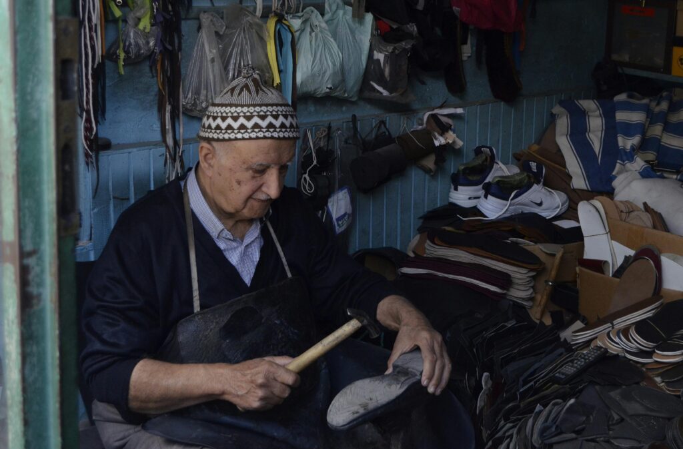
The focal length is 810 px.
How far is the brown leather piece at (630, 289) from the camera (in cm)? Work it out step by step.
Opposite edges: (610, 303), (658, 282)
True size across the line of sight ≈ 23.1 cm
Size in pixels = √((658 - 610)² + (303 - 282)²) = 52 px
Depth = focal length · true size / size in pixels = 810 · 23.1 / 52 = 359.8 cm
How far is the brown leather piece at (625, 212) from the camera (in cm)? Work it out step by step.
Opposite edges: (592, 203), (650, 215)
True size across the line of sight ≈ 30.0 cm
Size in pixels = √((650 - 592)² + (215 - 203)²) = 59 px
Depth = focal length · true size / size in pixels = 810 · 30.0 / 59 = 411.9 cm
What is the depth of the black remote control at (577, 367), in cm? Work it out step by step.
Opposite edges: (554, 381), (602, 347)
True size across the line of sight ≈ 22.5 cm
Size in pixels = √((602 - 554)² + (381 - 347)²) = 59 px
Depth = focal length · true size / size in pixels = 810 · 22.5 / 59 = 308.9 cm
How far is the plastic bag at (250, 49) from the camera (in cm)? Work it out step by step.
Opposite edges: (228, 6), (272, 84)
True size across the line of sight ≈ 36.2 cm
Size in pixels = √((272 - 228)² + (84 - 6)²) = 90 px
Depth = focal length · true size / size in pixels = 810 · 36.2 / 90 = 325.8 cm
